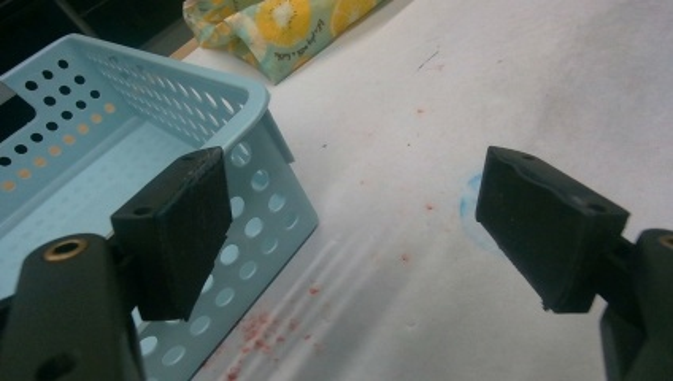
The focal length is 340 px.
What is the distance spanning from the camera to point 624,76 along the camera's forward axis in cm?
17.6

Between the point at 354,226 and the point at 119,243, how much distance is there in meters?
0.118

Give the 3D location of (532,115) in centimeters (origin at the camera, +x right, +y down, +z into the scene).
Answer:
(10.4, -4.0, 18.0)

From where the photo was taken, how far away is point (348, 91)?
0.812 ft

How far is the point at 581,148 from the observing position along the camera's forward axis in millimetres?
160

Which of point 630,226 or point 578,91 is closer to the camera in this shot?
point 630,226

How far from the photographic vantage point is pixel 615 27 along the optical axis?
0.199 meters

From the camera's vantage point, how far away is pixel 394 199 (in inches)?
6.96

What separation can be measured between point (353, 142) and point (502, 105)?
0.087 meters

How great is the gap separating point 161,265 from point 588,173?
170 mm

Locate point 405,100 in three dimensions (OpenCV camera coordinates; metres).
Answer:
(0.045, -0.057, 0.220)

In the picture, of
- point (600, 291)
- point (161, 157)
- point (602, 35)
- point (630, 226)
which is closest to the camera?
point (600, 291)

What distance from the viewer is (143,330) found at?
115 mm

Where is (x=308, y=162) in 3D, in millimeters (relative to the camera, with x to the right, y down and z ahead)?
(-17, -17, 215)

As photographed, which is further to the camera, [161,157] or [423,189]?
[161,157]

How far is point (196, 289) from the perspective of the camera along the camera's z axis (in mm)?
82

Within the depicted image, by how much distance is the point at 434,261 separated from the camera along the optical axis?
0.150m

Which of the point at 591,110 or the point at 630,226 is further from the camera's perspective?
the point at 591,110

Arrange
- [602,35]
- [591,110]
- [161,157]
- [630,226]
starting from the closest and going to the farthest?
[630,226] < [591,110] < [602,35] < [161,157]

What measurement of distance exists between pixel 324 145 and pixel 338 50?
11.2 centimetres

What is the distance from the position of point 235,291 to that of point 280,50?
202 mm

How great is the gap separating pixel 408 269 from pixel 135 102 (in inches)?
10.61

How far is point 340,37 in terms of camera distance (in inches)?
11.76
